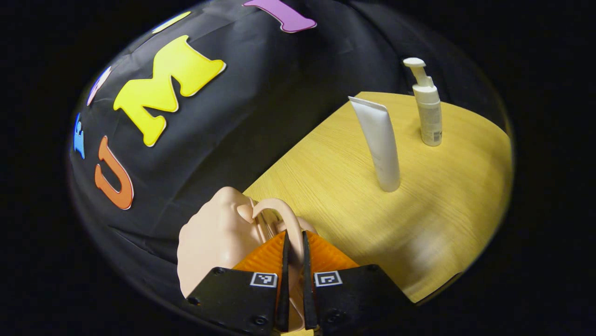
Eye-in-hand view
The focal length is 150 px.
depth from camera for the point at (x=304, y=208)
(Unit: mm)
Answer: 280 mm
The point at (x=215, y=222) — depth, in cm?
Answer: 14.9 cm
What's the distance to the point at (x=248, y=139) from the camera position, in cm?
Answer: 37.2 cm
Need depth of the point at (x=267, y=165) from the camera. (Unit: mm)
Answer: 436 mm
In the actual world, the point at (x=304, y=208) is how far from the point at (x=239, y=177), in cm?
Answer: 24.1 cm
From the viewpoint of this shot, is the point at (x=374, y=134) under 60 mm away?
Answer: nope
